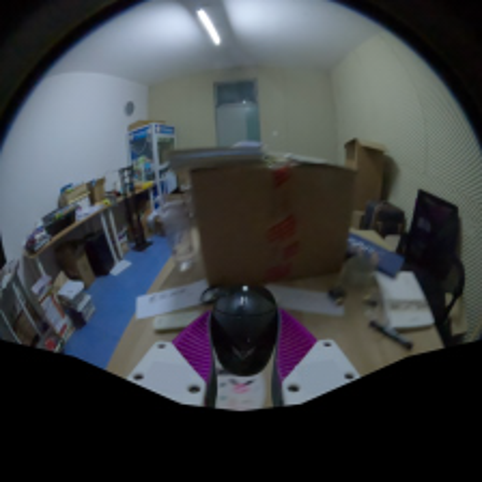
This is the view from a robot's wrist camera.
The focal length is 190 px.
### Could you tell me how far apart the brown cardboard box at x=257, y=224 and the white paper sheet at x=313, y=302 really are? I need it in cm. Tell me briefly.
It comes to 24.0 centimetres.

